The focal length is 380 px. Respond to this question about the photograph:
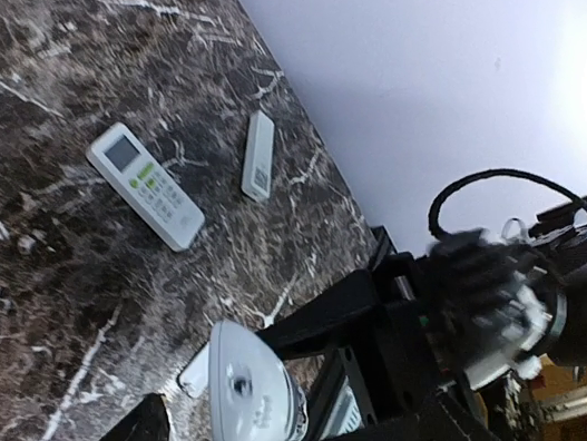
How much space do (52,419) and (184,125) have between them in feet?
1.17

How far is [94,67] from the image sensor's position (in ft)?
1.17

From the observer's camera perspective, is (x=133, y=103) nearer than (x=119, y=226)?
No

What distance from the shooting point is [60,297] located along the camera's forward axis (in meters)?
0.26

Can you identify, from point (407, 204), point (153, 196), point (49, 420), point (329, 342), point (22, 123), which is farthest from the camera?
point (407, 204)

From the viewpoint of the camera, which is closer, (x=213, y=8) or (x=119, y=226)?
(x=119, y=226)

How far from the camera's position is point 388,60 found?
2.369 feet

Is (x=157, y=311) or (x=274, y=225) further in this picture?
(x=274, y=225)

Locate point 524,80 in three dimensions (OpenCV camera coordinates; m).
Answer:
(0.458, -0.273, 0.627)

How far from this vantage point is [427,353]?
15.7cm

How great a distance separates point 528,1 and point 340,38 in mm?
403

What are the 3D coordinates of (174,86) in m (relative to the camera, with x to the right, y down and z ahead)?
(-0.154, -0.174, 0.459)

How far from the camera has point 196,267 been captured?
393 millimetres

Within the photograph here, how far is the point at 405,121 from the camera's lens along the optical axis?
0.76m

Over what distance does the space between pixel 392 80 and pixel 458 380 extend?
27.43 inches

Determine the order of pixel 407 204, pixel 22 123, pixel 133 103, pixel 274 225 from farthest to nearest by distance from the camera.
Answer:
pixel 407 204, pixel 274 225, pixel 133 103, pixel 22 123

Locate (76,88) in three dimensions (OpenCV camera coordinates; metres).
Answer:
(-0.222, -0.134, 0.331)

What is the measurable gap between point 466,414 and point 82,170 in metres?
0.35

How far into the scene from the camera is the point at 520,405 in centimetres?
325.5

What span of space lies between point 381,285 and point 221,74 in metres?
0.48

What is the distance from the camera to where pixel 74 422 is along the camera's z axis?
0.756 ft

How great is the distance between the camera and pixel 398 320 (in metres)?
0.17

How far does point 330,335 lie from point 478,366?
0.08 m
